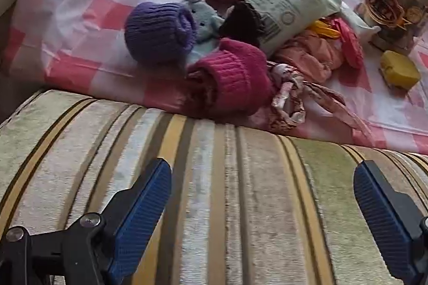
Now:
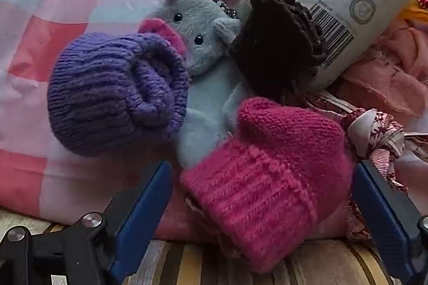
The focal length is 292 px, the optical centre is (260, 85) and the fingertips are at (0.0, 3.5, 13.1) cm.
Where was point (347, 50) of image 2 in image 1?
[277, 36]
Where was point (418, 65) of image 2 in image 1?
[319, 53]
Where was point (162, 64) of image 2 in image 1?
[188, 21]
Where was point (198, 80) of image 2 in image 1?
[199, 43]
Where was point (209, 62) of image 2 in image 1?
[206, 35]
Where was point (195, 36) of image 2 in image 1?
[201, 22]
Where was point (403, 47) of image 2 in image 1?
[311, 43]
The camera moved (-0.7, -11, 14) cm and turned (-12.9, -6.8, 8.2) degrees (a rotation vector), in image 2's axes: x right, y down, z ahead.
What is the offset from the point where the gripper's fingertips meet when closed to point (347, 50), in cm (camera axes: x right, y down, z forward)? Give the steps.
Match in image 1: (277, 36)
Lens distortion: small
With the camera's turn undone = (277, 36) rotated by (12.9, 6.8, -8.2) degrees = (302, -41)
Disparity in y = -41 - 50 = -91 px
Pixels from centre = -41 - 85 = -126 px
Depth = (focal length · move down - pixels from centre · move ahead) / disparity = (292 · (-11) - (-126) · 14) / (-91) = (-3212 - (-1764)) / (-91) = -1448 / (-91) = 15.9 cm
Right of the camera ≈ 4.9 cm
Down from the camera ≈ -2.0 cm
From the fingertips = (right, down, depth) - fingertips = (4.9, -2.0, 15.9) - (0.0, 3.5, 13.1) = (4.9, -5.5, 2.8) cm
Would the fingertips close on that exact spot? no
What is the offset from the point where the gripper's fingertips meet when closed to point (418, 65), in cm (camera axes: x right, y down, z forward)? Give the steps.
Match in image 1: (319, 53)
Lens distortion: significant, but it mostly cancels in the depth
With the camera's turn undone = (319, 53) rotated by (12.9, 6.8, -8.2) degrees = (350, -30)
Disparity in y = -30 - 65 = -95 px
Pixels from centre = -30 - 85 = -115 px
Depth = (focal length · move down - pixels from centre · move ahead) / disparity = (292 · (-11) - (-115) · 14) / (-95) = (-3212 - (-1610)) / (-95) = -1602 / (-95) = 16.9 cm
Right of the camera ≈ 10.3 cm
Down from the camera ≈ -1.3 cm
From the fingertips = (right, down, depth) - fingertips = (10.3, -1.3, 16.9) - (0.0, 3.5, 13.1) = (10.3, -4.8, 3.8) cm
Would the fingertips close on that exact spot? no
